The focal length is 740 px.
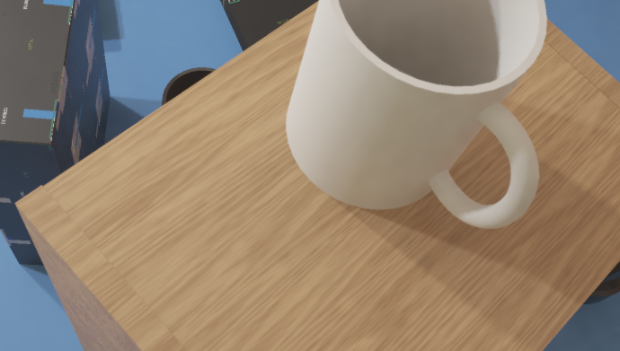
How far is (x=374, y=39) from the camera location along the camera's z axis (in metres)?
0.35

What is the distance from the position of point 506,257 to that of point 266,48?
15.4cm

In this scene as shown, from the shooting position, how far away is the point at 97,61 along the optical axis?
59.8cm

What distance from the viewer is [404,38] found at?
1.149ft

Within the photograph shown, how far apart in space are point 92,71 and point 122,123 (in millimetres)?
126

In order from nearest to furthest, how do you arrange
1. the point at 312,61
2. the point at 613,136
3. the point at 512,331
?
the point at 312,61, the point at 512,331, the point at 613,136

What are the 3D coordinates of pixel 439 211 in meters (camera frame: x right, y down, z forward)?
(0.061, 0.017, 0.345)

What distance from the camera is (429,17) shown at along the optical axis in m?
0.33

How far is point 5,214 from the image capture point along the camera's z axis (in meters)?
0.52

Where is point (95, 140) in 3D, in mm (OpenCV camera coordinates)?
(-179, -29, 619)

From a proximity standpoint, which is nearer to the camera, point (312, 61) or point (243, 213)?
point (312, 61)

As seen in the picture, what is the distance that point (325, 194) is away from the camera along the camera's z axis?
1.110ft

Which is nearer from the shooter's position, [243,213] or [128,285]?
[128,285]

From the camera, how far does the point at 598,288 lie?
0.67 meters

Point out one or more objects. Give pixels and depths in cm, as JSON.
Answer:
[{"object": "box", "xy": [31, 89], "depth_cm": 44.2}, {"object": "mug", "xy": [400, 118], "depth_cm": 26.6}]

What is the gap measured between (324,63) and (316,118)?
0.108ft

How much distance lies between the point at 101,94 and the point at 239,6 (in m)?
0.18

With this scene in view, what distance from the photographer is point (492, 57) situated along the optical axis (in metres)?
0.31
